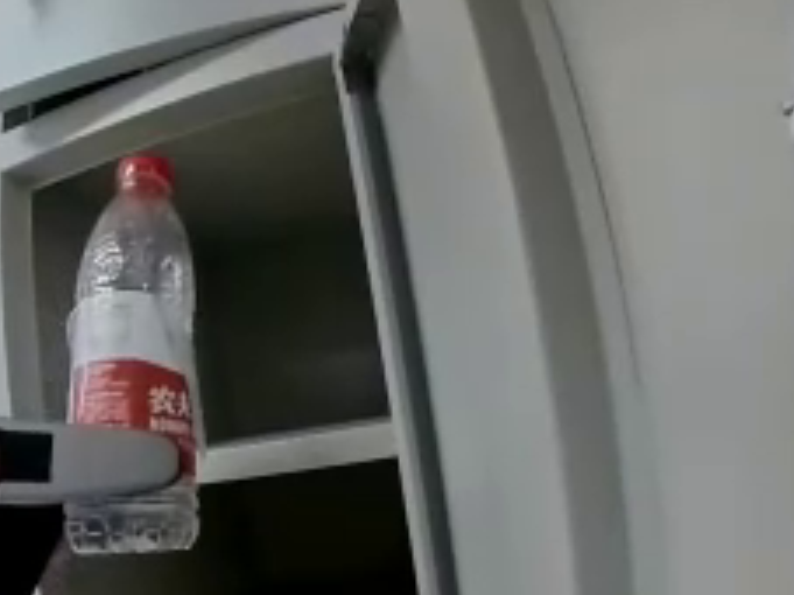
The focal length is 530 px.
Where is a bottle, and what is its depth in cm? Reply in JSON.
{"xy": [138, 271], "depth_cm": 25.9}
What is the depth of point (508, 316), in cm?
13.4
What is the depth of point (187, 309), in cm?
27.3
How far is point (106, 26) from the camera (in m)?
0.278
